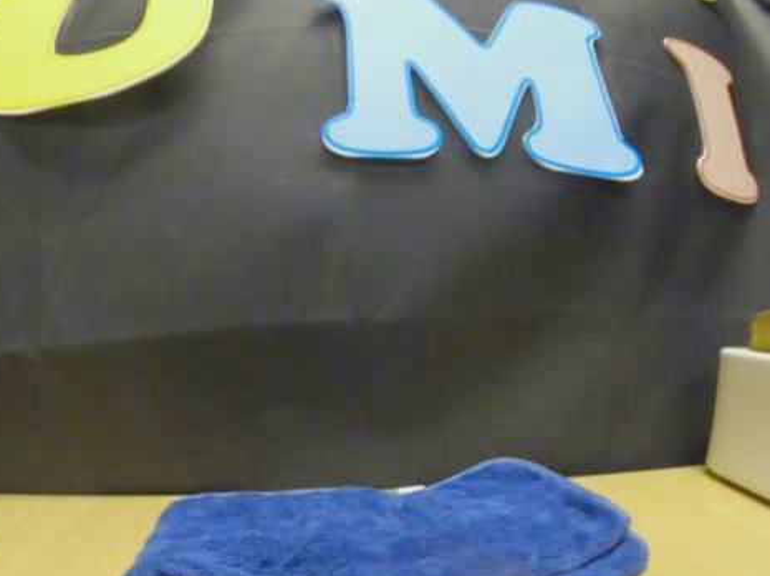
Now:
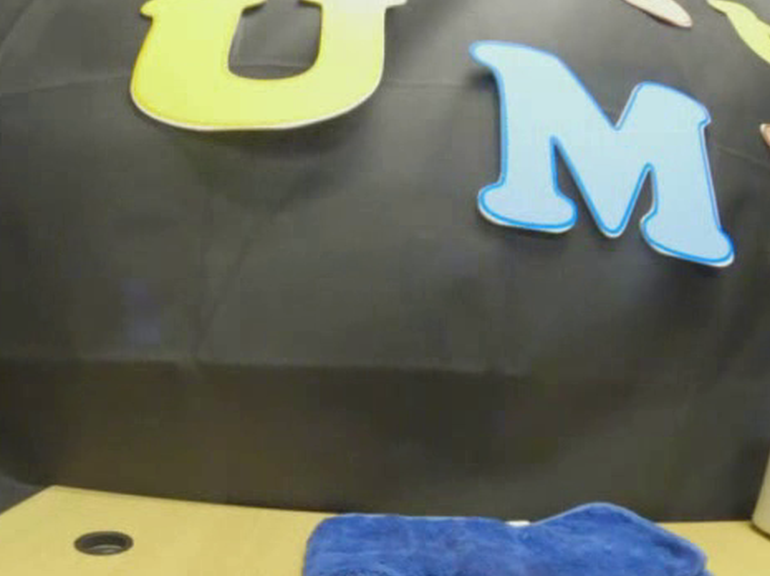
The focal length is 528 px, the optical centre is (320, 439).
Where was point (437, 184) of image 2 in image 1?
[278, 127]
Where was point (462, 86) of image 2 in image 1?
[306, 26]
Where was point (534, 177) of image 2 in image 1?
[387, 103]
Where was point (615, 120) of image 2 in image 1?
[483, 38]
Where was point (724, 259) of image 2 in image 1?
[631, 172]
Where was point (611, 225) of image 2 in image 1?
[486, 145]
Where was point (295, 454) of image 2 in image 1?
[155, 435]
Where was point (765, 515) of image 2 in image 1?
[721, 457]
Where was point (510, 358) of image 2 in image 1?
[379, 303]
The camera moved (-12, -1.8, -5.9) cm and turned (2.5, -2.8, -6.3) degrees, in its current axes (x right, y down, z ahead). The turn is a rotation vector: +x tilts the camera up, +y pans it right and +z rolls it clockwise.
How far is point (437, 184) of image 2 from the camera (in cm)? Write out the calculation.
Match in image 1: (278, 127)
Lens distortion: too large to triangulate
Depth ≈ 54.4 cm
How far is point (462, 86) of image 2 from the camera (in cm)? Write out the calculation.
Match in image 1: (306, 26)
Lens distortion: too large to triangulate
Depth ≈ 51.4 cm
